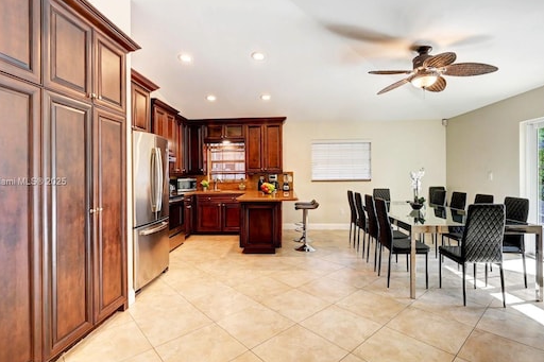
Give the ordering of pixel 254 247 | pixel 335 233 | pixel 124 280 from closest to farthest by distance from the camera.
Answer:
pixel 124 280 < pixel 254 247 < pixel 335 233

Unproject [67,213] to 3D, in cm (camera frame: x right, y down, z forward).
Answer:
(-140, 23, 177)

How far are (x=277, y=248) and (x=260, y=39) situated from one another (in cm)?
319

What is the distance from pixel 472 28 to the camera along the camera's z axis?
2.80 m

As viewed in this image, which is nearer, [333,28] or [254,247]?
[333,28]

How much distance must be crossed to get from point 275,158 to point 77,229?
13.9 ft

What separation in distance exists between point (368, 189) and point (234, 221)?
3.21 metres

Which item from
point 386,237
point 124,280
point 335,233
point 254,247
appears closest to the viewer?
point 124,280

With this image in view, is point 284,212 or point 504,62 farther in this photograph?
point 284,212

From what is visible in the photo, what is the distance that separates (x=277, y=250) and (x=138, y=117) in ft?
9.53

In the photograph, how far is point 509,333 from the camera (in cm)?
203

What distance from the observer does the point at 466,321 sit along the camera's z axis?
222 centimetres

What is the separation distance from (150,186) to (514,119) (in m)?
5.53

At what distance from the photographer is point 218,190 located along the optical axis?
19.4 feet

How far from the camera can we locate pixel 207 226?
5451 mm

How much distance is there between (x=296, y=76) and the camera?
14.0 feet

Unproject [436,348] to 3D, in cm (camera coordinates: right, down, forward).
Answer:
(118, 120, 186)

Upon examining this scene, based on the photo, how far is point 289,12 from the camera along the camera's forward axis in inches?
112

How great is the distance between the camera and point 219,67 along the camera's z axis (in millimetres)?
4015

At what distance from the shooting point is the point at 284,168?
6.11 m

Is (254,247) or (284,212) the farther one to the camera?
(284,212)

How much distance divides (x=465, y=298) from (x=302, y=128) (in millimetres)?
4433

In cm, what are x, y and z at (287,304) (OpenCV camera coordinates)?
(15, 121, 254)
